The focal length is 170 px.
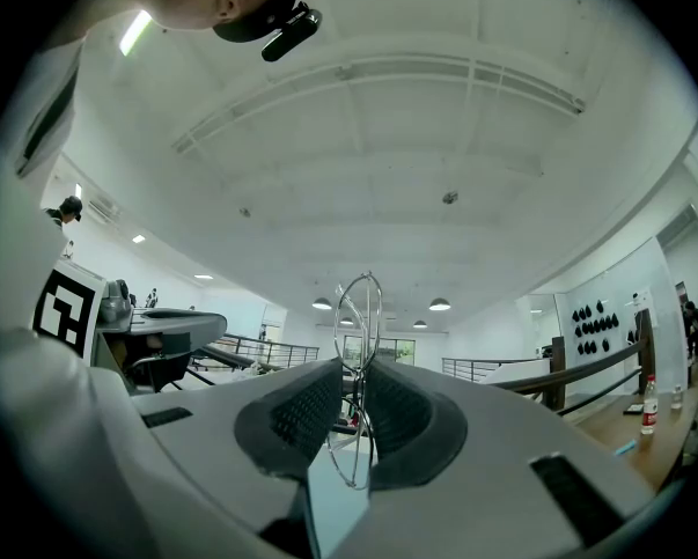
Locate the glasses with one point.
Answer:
(359, 377)

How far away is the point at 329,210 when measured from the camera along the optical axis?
10.789 feet

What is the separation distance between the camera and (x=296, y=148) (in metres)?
2.175

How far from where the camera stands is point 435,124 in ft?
5.162

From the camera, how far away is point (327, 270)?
17.812 feet

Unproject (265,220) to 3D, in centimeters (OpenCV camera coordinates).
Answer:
(-195.4, -136.6, 374.0)

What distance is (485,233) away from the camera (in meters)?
3.062

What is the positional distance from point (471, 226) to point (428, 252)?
1211 millimetres

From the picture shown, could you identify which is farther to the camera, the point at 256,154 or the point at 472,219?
the point at 472,219

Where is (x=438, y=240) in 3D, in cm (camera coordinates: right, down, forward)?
(198.4, -87.4, 355.2)

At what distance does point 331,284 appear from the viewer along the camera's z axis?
6.226 metres

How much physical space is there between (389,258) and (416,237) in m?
1.016

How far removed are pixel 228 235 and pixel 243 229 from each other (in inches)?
16.10

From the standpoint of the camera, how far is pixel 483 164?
1861 millimetres

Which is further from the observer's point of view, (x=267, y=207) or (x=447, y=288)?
(x=447, y=288)

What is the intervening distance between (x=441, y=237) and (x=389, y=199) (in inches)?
60.81

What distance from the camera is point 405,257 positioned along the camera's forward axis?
4.311 meters
